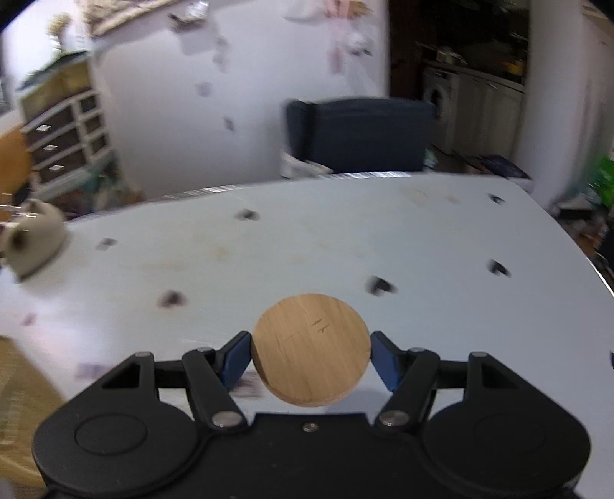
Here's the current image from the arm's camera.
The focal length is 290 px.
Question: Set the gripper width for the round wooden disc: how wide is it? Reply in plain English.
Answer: About 54 mm.

